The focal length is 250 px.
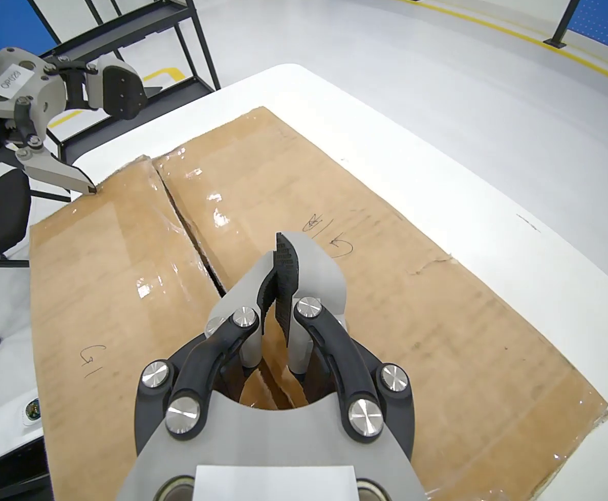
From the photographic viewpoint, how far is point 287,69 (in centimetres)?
58.8

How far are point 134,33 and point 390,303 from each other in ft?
3.760

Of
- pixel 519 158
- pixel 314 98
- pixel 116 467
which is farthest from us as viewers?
pixel 519 158

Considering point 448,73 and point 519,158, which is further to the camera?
point 448,73

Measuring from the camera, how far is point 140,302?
14.1 centimetres

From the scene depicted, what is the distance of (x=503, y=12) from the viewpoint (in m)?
1.947

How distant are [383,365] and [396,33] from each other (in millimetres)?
2765

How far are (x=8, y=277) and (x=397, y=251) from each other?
5.948 ft

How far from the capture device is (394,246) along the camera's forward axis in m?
0.148

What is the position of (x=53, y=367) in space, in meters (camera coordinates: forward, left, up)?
(0.124, 0.146, -0.069)

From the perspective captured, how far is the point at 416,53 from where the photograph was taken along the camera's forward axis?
180.0 cm

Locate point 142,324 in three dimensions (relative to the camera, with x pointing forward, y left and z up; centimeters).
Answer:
(13.4, 9.5, -4.4)

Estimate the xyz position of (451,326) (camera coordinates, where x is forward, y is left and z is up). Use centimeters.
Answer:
(12.4, -7.2, -3.8)

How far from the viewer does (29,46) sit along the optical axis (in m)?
2.002

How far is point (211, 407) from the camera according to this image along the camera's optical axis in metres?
0.059

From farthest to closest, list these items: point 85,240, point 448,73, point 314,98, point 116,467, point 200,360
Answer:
point 448,73
point 314,98
point 85,240
point 116,467
point 200,360

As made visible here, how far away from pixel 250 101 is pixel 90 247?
19.42 inches

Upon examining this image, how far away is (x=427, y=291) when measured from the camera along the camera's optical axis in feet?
0.439

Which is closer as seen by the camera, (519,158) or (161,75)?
(519,158)

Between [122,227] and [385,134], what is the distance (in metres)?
0.429

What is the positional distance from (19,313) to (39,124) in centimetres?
140.7

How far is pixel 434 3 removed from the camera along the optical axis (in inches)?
88.08

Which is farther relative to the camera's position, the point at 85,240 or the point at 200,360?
the point at 85,240
